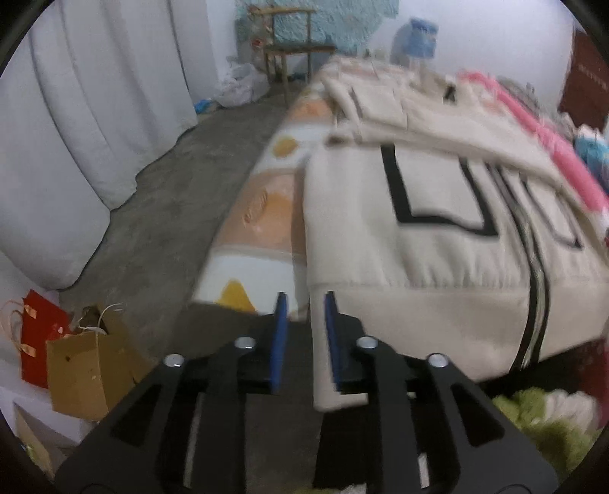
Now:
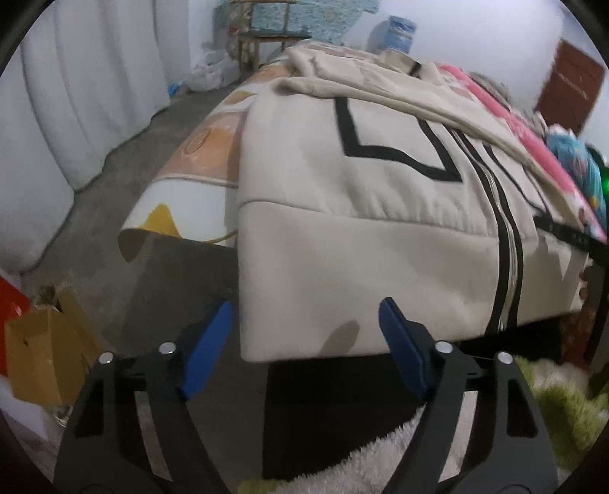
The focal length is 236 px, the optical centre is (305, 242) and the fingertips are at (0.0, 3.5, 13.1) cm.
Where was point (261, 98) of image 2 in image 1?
[315, 158]
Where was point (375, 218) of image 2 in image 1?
[426, 287]
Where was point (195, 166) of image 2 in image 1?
[260, 238]
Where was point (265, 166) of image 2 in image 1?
[331, 247]
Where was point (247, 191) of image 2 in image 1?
[317, 273]
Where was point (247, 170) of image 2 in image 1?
[315, 250]
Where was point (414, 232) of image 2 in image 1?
[457, 296]
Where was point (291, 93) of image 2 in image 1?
[340, 146]
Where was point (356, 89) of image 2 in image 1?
[400, 134]
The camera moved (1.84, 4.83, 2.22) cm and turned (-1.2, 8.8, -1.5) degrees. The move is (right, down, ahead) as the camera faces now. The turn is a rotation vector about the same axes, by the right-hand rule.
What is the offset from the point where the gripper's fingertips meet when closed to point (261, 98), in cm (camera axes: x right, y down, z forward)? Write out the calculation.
In image 1: (315, 158)
Lens distortion: too large to triangulate
Depth by eye ≈ 18.8 cm
Right of the camera ≈ -4.1 cm
Down from the camera ≈ -13.5 cm
Offset = (right, down, depth) - fingertips = (-4.1, -13.5, 18.8) - (0.0, 3.5, 13.1) = (-4.1, -17.0, 5.7) cm
Is that point where the fingertips would close? no
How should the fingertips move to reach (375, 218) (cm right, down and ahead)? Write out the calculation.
In image 1: (426, 287)
Lens distortion: too large to triangulate
Depth by eye ≈ 14.6 cm
Right of the camera ≈ 4.5 cm
Down from the camera ≈ -1.6 cm
Offset = (right, down, depth) - fingertips = (4.5, -1.6, 14.6) - (0.0, 3.5, 13.1) = (4.5, -5.1, 1.5) cm
Is that point where the fingertips would close? no
